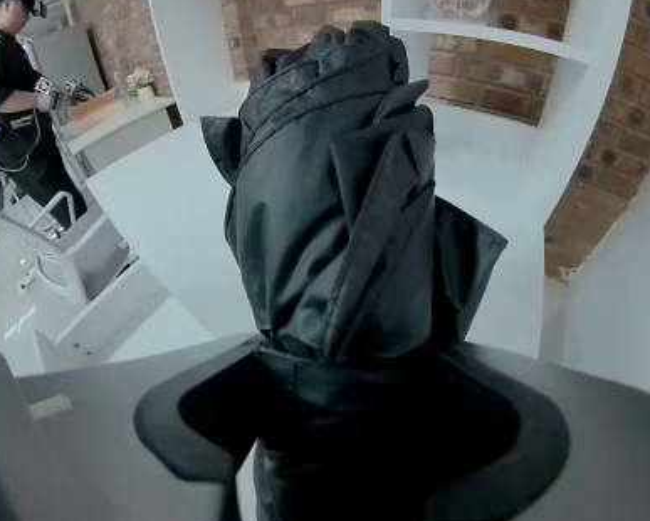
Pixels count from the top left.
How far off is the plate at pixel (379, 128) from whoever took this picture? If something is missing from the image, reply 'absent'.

absent

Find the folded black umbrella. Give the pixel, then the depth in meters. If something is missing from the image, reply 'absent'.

(341, 197), 0.081 meters

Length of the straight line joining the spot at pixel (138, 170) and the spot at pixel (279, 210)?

0.733 meters

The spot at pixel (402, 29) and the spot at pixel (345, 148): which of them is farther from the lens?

the spot at pixel (402, 29)

